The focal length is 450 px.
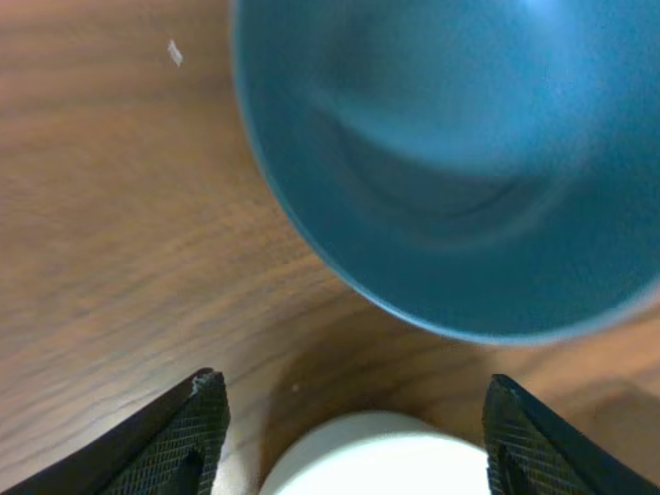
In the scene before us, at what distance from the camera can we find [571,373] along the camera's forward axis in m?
0.203

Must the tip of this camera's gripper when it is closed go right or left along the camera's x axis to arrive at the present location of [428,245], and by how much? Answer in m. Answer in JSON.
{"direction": "right", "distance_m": 0.036}

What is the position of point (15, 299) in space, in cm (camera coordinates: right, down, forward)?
(-11.4, 1.9, 16.6)

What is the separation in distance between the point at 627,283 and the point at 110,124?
18.9cm

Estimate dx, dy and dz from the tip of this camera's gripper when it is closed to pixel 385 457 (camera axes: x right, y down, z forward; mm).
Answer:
(15, 38, 58)

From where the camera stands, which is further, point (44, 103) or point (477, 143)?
point (477, 143)

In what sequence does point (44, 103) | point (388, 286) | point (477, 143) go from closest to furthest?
1. point (388, 286)
2. point (44, 103)
3. point (477, 143)

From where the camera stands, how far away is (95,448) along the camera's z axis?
0.062 meters

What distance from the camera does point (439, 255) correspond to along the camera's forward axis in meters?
0.175

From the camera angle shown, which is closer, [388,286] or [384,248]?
[388,286]

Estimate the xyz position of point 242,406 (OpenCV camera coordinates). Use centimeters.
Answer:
(-3.5, 6.4, 18.2)

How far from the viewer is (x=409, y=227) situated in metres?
0.180

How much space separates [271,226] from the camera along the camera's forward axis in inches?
6.99

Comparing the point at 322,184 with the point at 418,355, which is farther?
the point at 418,355

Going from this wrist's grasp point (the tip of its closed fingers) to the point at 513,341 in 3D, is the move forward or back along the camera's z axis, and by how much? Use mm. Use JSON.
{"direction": "forward", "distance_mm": 39}

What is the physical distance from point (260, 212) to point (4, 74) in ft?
0.328

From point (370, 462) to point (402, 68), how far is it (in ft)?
0.490

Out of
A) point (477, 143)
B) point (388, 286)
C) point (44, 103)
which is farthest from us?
point (477, 143)

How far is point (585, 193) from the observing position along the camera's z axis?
178 mm

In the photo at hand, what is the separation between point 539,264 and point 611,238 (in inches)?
1.06

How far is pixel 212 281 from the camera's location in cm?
17.6

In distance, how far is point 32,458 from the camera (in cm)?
17.2

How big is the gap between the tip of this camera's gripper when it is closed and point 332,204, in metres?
0.088

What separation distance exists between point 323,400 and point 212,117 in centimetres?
12.2

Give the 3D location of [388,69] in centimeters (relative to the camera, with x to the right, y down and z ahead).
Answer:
(2.4, -7.2, 17.8)

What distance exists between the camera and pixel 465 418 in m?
0.197
